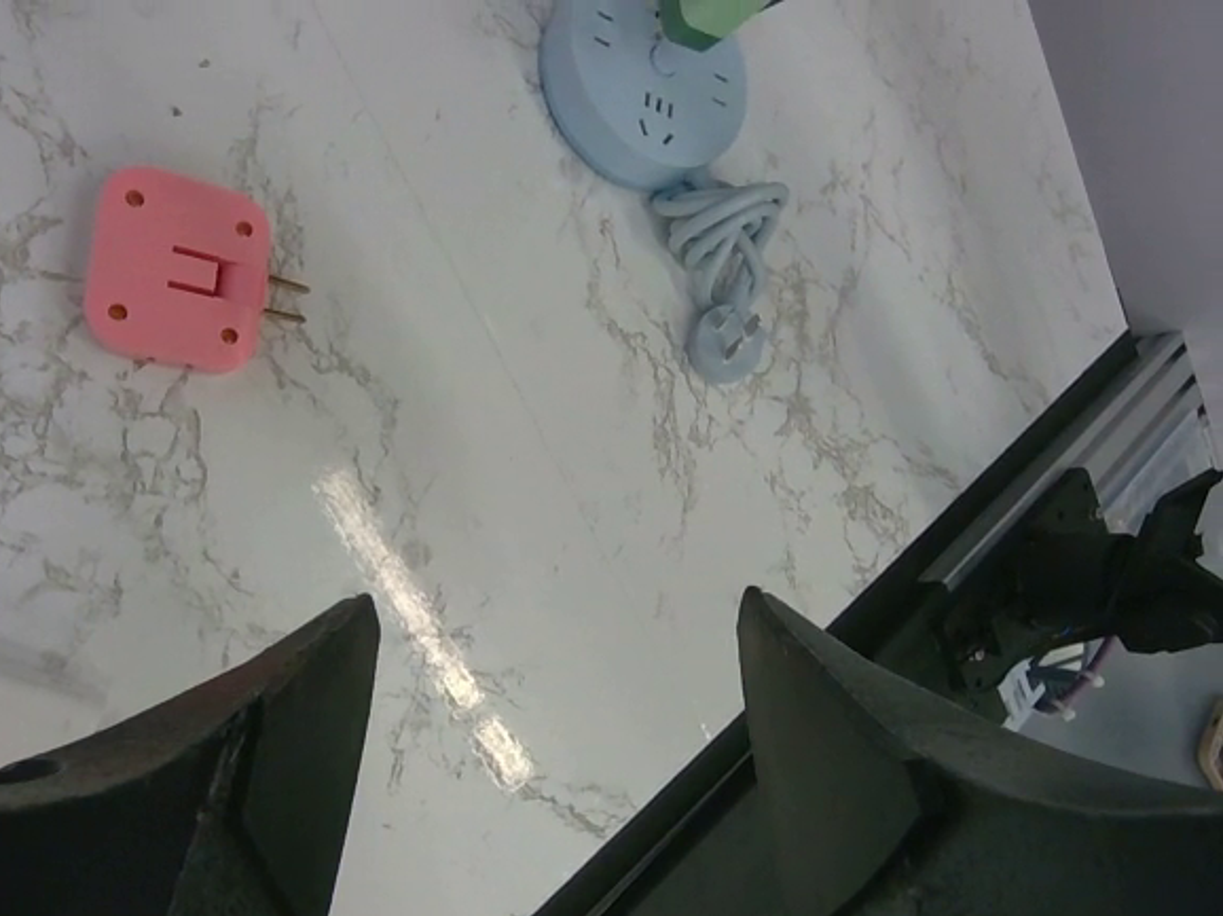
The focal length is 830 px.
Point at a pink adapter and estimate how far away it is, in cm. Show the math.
Position in the image: (178, 271)
Edges: (91, 254), (308, 290)
Apparent span = sqrt((308 - 91)^2 + (290 - 254)^2) = 220 px
Real span: about 7.4 cm
Depth = focal length * real span / apparent span = 830 * 7.4 / 220 = 27.9 cm
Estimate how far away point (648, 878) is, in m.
0.406
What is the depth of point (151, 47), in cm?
29.8
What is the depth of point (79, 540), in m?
0.284
